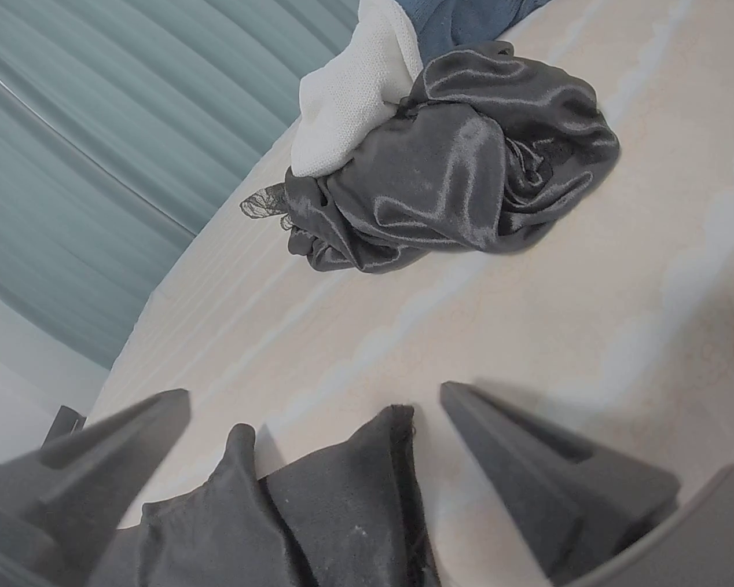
<question>Which is farther from the spot the photo was taken from, pixel (258,305) or pixel (263,168)? Format: JSON</question>
<answer>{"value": "pixel (263,168)"}</answer>
<question>What's the depth to pixel (72,72) in centimeters? Format: JSON</question>
<answer>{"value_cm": 72.8}</answer>
<question>What's farther from the viewpoint: pixel (282,48) or pixel (454,298)? Format: JSON</question>
<answer>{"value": "pixel (282,48)"}</answer>
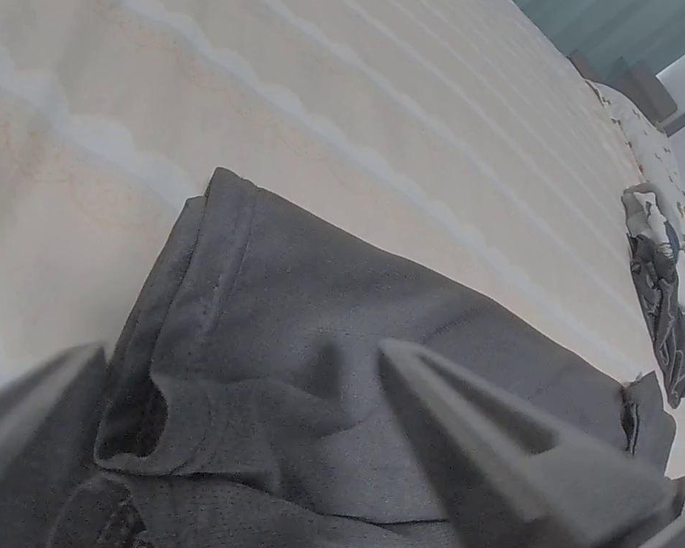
<question>Which is farther from the spot the photo was taken from, pixel (529,87) or pixel (501,16)? Format: JSON</question>
<answer>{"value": "pixel (501,16)"}</answer>
<question>What's the depth to pixel (136,37) in centimeters? Format: JSON</question>
<answer>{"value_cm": 12.1}</answer>
<question>What's farther from the viewpoint: pixel (162,109) or pixel (109,308)? Format: JSON</question>
<answer>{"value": "pixel (162,109)"}</answer>
